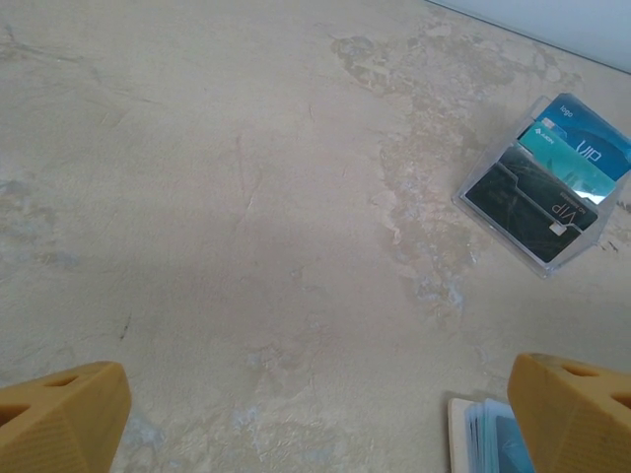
**Question:** What's the grasp width for the teal credit card near (553, 153) in cm? Format: JSON
**Answer:** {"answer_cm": 2.6}

**Question:** Let me know the length of the teal credit card near (553, 153). Measure in cm. Format: JSON
**Answer:** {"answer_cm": 8.6}

